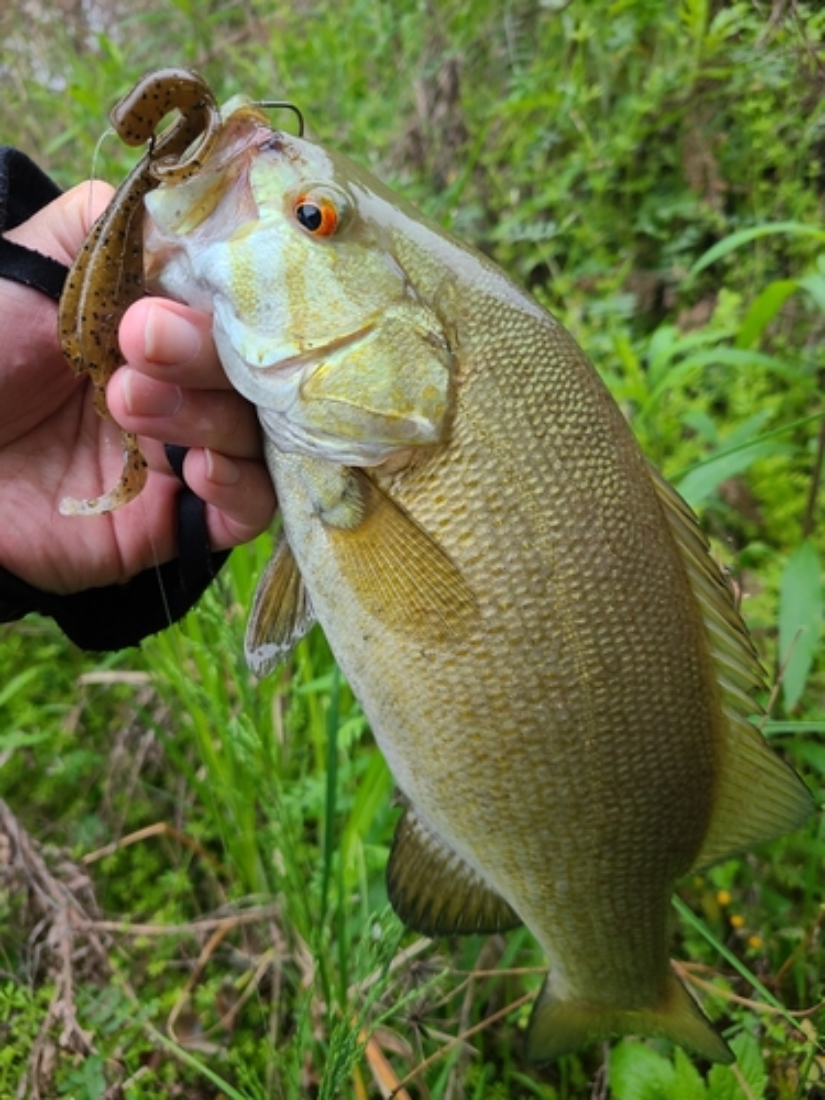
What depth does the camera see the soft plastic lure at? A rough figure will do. 0.25 m
